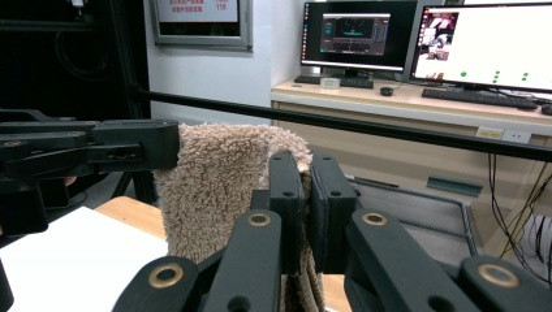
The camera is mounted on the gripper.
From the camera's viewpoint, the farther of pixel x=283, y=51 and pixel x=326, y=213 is pixel x=283, y=51.
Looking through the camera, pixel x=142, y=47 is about 1.43m away.
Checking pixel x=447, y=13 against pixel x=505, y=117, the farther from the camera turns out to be pixel x=447, y=13.
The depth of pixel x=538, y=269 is 1.25m.
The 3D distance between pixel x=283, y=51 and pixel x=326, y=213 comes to 1.54m.
